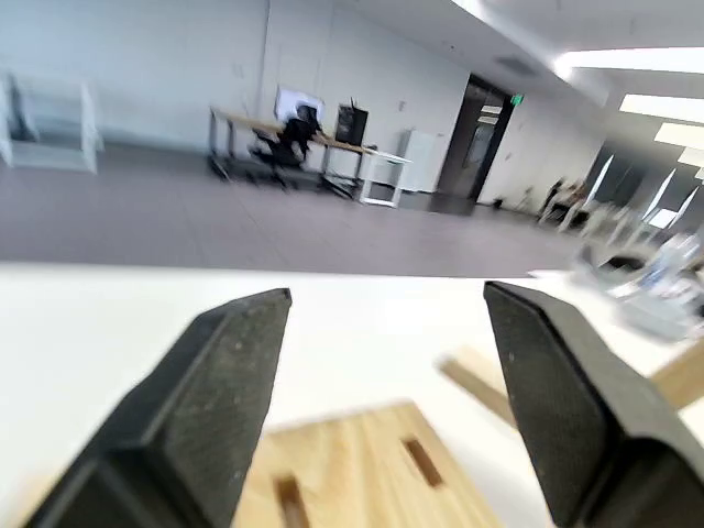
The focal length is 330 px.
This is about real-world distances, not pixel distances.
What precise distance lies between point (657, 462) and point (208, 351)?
0.237 ft

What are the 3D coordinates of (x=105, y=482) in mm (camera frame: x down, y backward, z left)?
(27, -44, 34)

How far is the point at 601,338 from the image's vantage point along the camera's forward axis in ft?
0.209

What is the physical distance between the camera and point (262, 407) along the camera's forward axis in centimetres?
8.2

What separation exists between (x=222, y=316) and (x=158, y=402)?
21 mm

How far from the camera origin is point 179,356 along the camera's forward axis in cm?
5.9

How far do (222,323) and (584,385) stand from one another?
6.7 centimetres

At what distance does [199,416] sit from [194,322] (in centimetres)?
1.9

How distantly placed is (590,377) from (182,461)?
0.222 ft

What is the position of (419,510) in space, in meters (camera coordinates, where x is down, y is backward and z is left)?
(0.132, -0.192, -0.033)

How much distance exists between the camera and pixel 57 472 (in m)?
0.212

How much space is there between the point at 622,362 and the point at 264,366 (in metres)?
0.074

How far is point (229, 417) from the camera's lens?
0.066 m

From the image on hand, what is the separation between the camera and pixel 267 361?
85mm

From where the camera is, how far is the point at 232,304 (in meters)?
0.075

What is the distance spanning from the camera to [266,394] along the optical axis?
0.277ft

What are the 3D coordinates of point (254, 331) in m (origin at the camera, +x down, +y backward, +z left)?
(0.012, -0.077, 0.025)

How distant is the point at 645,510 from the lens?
4.8 centimetres
